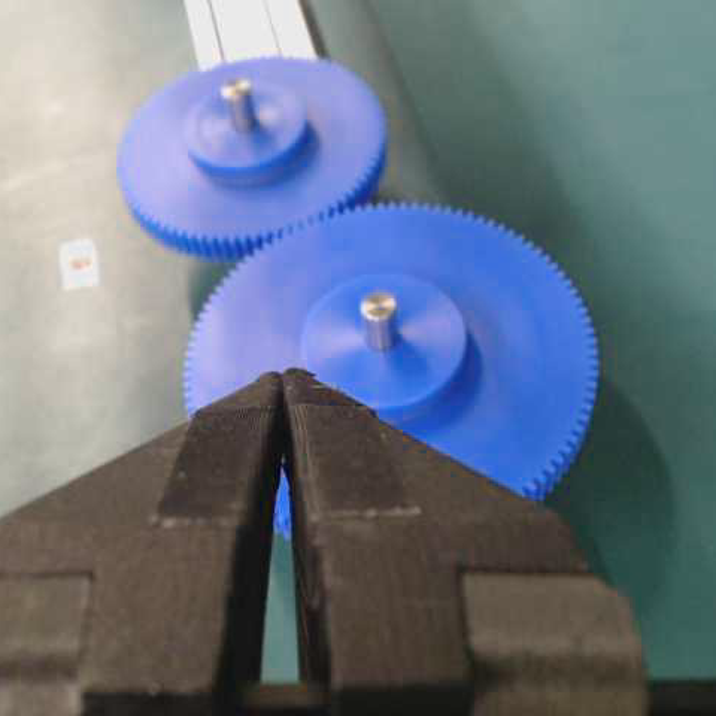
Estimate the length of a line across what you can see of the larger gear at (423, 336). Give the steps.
Real span ≈ 14.1 cm
Edge pixels: (218, 286), (598, 379)
Apparent span = √((598 − 218)² + (379 − 286)²) = 391 px
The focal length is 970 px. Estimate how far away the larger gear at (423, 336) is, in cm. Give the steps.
Distance = focal length × real span ÷ apparent span = 970 × 14.1 ÷ 391 = 35.0 cm
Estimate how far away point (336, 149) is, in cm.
40.3
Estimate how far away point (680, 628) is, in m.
0.323
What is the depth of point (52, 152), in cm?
49.9
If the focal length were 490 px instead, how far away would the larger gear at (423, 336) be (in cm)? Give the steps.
Distance = focal length × real span ÷ apparent span = 490 × 14.1 ÷ 391 = 17.7 cm
